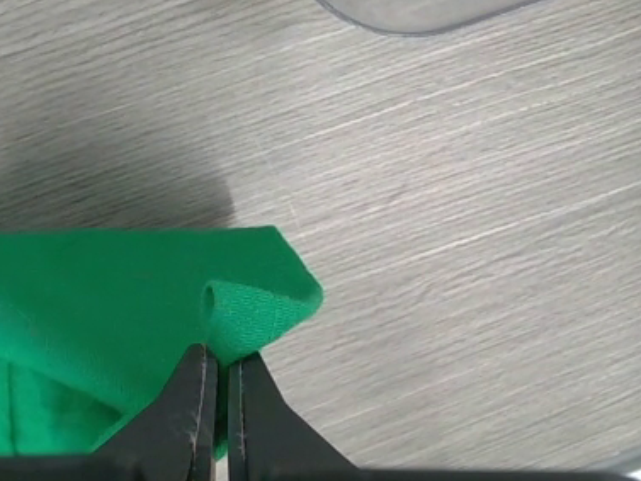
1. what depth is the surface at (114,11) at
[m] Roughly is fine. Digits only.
0.25
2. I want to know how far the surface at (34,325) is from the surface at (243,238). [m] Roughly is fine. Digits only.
0.08
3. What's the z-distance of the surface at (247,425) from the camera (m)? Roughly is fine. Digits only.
0.09
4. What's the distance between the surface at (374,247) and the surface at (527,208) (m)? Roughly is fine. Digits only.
0.08
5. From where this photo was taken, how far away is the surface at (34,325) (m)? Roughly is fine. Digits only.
0.19
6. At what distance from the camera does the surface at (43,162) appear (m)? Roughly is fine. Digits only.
0.25
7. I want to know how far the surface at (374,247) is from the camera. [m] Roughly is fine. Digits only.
0.31
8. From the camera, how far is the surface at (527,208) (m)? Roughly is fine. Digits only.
0.32
